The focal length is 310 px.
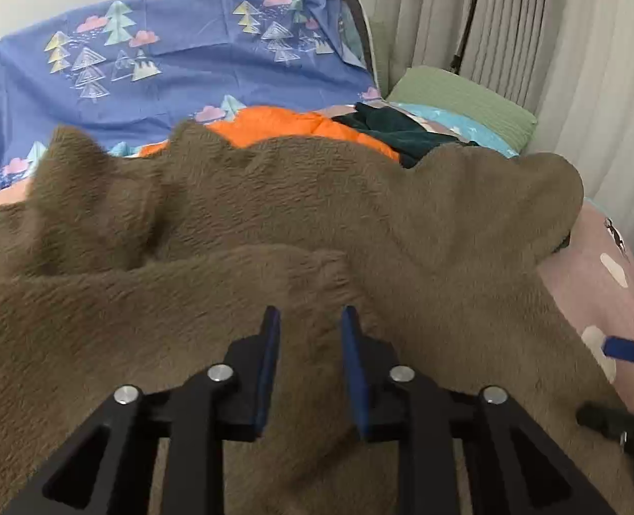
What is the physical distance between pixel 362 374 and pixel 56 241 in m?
0.205

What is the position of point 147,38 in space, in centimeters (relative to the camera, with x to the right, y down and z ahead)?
(-47.2, -60.2, 60.8)

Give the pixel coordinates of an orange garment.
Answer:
[299, 127]

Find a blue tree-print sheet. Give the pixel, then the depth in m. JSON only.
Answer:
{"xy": [182, 56], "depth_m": 0.680}

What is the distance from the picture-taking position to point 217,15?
68.7cm

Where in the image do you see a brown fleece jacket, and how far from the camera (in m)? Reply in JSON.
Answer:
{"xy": [409, 217], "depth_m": 0.274}

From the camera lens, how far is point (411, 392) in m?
0.073

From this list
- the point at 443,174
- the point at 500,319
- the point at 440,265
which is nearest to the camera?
the point at 500,319

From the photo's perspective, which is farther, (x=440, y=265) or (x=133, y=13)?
(x=133, y=13)

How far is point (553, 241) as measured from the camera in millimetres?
270

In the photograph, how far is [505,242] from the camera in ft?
0.943

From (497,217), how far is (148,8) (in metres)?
0.986

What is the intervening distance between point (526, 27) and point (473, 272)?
1110 millimetres

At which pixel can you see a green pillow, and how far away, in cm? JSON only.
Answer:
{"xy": [460, 101], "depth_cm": 88.8}

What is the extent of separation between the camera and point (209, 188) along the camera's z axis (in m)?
0.239

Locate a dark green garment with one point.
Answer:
(389, 127)

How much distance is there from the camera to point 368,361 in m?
0.090

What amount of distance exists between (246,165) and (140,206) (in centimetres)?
9.6

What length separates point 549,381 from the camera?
0.593ft

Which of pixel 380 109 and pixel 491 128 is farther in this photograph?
pixel 491 128

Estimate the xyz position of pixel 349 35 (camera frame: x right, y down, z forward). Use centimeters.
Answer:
(12.6, -80.9, 92.9)

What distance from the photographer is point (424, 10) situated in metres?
0.980
